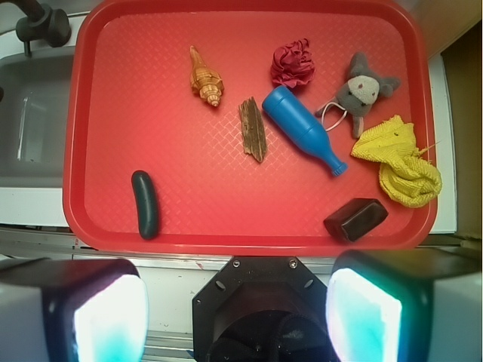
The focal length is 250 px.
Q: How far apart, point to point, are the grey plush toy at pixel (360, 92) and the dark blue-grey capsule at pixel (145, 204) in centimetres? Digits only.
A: 25.1
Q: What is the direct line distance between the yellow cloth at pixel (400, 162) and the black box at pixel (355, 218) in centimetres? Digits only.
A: 7.7
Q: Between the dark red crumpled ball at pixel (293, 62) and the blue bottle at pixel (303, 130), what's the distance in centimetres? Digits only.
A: 7.0
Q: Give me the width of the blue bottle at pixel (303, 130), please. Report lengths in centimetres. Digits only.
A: 3.3
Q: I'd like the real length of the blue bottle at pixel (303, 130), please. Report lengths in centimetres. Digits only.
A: 11.2
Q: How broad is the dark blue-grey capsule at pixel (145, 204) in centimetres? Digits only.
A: 2.3
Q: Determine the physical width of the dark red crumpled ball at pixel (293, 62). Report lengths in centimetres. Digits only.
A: 4.5
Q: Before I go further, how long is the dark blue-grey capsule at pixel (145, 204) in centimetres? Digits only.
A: 7.3
